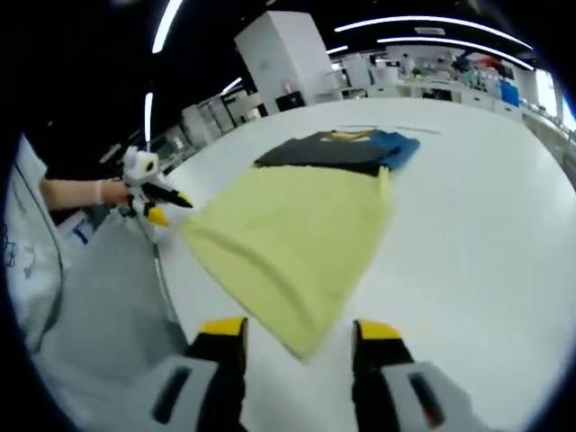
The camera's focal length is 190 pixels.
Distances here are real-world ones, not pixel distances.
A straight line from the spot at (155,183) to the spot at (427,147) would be 57.6 cm long.
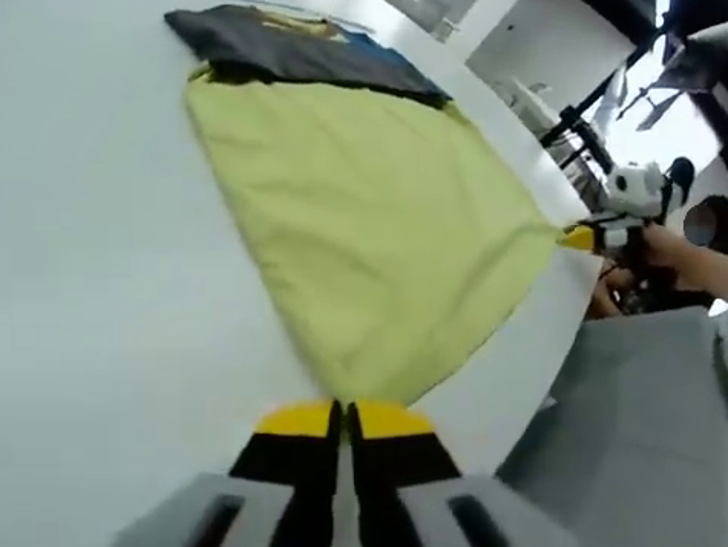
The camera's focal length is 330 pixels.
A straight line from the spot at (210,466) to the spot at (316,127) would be 21.2 cm long.
